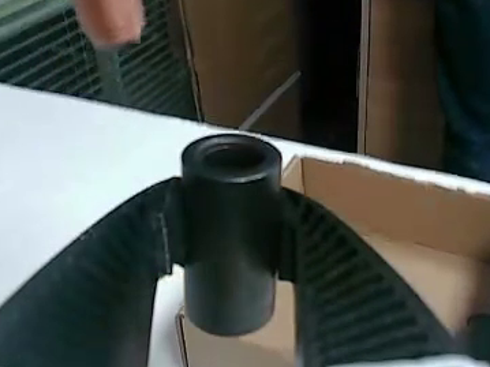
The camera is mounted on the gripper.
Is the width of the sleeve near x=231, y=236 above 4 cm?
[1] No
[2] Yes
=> [1]
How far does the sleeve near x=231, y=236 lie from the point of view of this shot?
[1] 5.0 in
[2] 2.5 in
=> [1]
